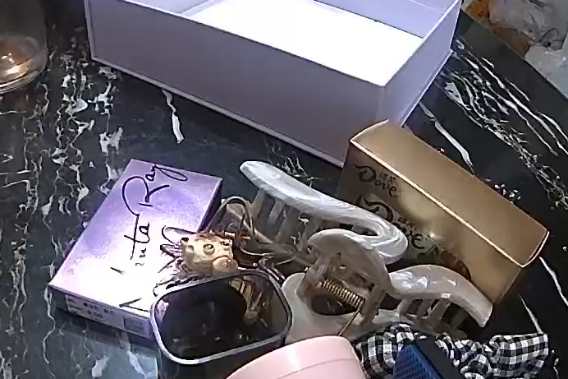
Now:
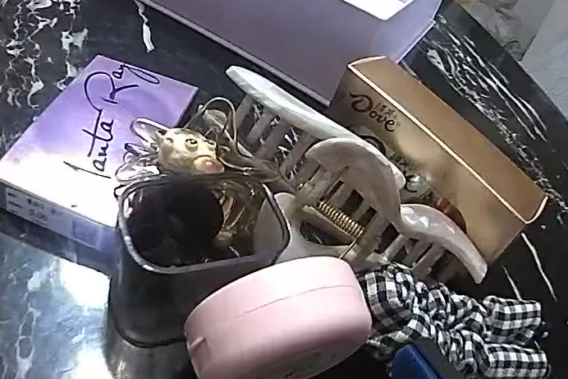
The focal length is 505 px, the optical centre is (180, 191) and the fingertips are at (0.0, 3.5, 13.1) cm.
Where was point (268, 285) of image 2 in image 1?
[277, 364]
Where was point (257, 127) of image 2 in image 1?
[273, 213]
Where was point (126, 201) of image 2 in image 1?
[160, 303]
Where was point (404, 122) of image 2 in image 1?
[405, 187]
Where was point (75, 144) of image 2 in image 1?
[119, 249]
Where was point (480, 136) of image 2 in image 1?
[482, 185]
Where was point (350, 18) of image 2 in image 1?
[353, 87]
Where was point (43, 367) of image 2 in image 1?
out of view
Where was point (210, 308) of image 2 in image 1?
out of view
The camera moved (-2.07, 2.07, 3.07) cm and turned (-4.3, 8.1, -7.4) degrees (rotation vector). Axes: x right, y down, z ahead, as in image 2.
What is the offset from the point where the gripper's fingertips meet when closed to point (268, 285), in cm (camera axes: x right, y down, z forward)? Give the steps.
In image 1: (277, 364)
Lens distortion: small
Corrected for the turn = (277, 364) rotated by (4.3, -8.1, 7.4) degrees = (184, 327)
Shift in x = 184 − 268 = -84 px
Pixels from centre = 184 − 180 = 4 px
Depth = (focal length × move right − pixels from centre × move ahead) ÷ shift = (505 × (-2.07) − 4 × 3.07) ÷ (-84) = (-1045.35 − 12.28) ÷ (-84) = -1057.63 ÷ (-84) = 12.6 cm
Right of the camera = (x − centre x) × depth ÷ focal length = (268 − 180) × 12.6 ÷ 505 = 2.2 cm
Down from the camera = (y − centre y) × depth ÷ focal length = (285 − 191) × 12.6 ÷ 505 = 2.3 cm
From the fingertips = (right, down, depth) − fingertips = (2.2, 2.3, 12.6) − (0.0, 3.5, 13.1) = (2.2, -1.2, -0.5) cm
Would the fingertips close on that exact spot? maybe
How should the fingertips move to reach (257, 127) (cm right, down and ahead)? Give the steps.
In image 1: (273, 213)
Lens distortion: small
Corrected for the turn = (273, 213) rotated by (4.3, -8.1, 7.4) degrees = (200, 182)
Shift in x = 200 − 257 = -57 px
Pixels from centre = 200 − 180 = 20 px
Depth = (focal length × move right − pixels from centre × move ahead) ÷ shift = (505 × (-2.07) − 20 × 3.07) ÷ (-57) = (-1045.35 − 61.4) ÷ (-57) = -1106.75 ÷ (-57) = 19.4 cm
Right of the camera = (x − centre x) × depth ÷ focal length = (257 − 180) × 19.4 ÷ 505 = 3.0 cm
Down from the camera = (y − centre y) × depth ÷ focal length = (127 − 191) × 19.4 ÷ 505 = -2.5 cm
From the fingertips = (right, down, depth) − fingertips = (3.0, -2.5, 19.4) − (0.0, 3.5, 13.1) = (3.0, -6.0, 6.3) cm
Would the fingertips close on that exact spot? no
